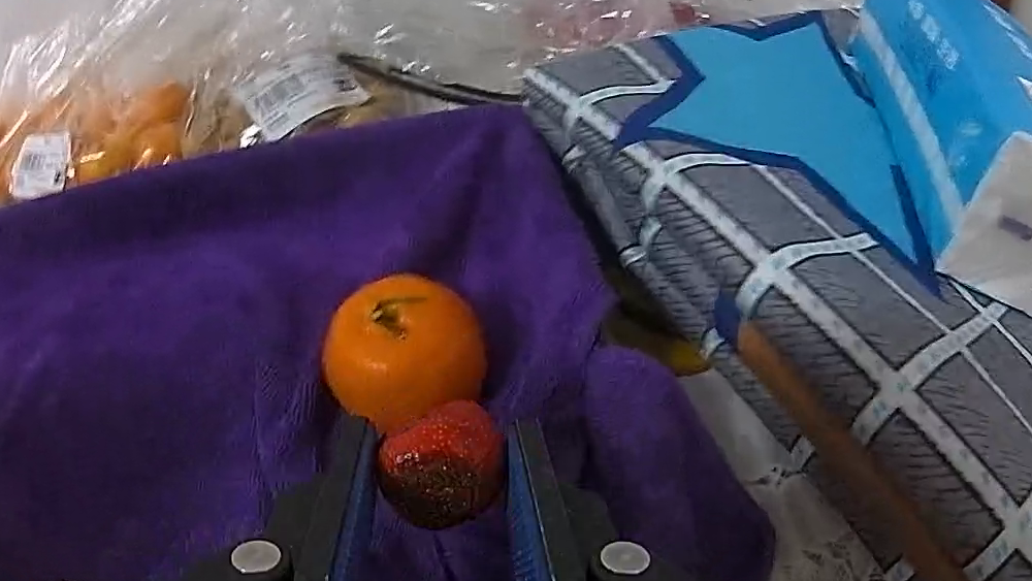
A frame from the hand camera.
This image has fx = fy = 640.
### Estimate the small red fruit at pixel (x=441, y=465)'s real width, not how big it looks in the image. (Unit: cm) Use a full sentence.
The real width of the small red fruit at pixel (x=441, y=465) is roughly 2.3 centimeters.

### Could you estimate how far the small red fruit at pixel (x=441, y=465) is from the camera in cm? Use a full sentence.
The depth of the small red fruit at pixel (x=441, y=465) is 10.3 centimeters.

### Which sits closer to the camera, the orange at pixel (x=401, y=345) or the purple towel, in this frame? Use a full sentence.
Comparing the orange at pixel (x=401, y=345) and the purple towel, the smaller distance from the camera belongs to the orange.

